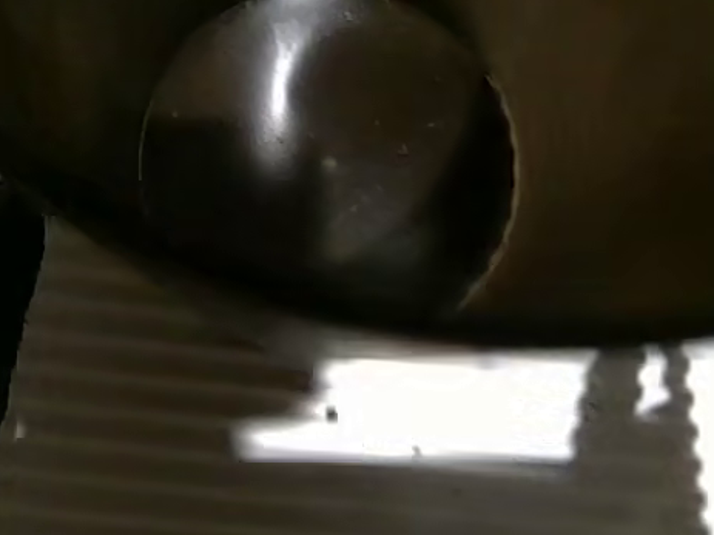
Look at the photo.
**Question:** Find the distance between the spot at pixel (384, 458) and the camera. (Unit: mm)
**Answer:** 156

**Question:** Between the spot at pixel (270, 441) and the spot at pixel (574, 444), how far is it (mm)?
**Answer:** 48

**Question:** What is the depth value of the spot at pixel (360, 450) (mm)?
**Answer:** 156

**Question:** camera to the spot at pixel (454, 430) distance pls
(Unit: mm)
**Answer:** 158

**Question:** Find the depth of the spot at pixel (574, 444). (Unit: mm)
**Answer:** 159

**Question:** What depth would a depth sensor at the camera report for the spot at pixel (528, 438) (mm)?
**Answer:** 159

